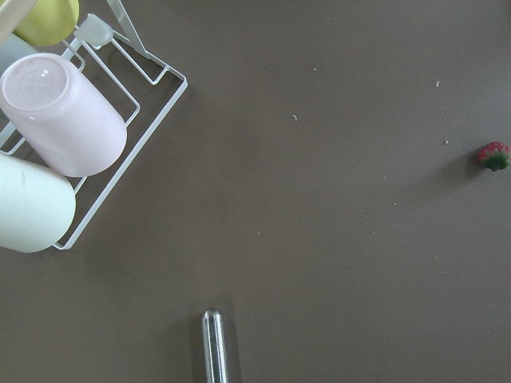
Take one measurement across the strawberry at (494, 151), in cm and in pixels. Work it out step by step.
Actual size ≈ 3.3 cm
Edge pixels: (494, 141), (494, 171)
Size in pixels = 171 − 141 = 30 px
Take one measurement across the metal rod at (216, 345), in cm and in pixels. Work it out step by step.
Actual size ≈ 2.0 cm
Edge pixels: (204, 347), (224, 345)
Size in pixels = √((224 − 204)² + (347 − 345)²) = 20 px
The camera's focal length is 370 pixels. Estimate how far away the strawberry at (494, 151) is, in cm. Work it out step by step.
Depth = focal length × actual size / size in pixels = 370 × 3.3 / 30 = 40.7 cm
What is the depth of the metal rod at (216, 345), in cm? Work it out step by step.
Depth = focal length × actual size / size in pixels = 370 × 2.0 / 20 = 37.0 cm
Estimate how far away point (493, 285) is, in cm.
40.8
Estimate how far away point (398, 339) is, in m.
0.396
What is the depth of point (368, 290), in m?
0.402
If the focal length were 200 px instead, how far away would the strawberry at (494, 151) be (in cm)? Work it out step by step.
Depth = focal length × actual size / size in pixels = 200 × 3.3 / 30 = 22.0 cm
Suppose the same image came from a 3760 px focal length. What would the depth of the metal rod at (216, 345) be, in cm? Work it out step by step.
Depth = focal length × actual size / size in pixels = 3760 × 2.0 / 20 = 376.0 cm
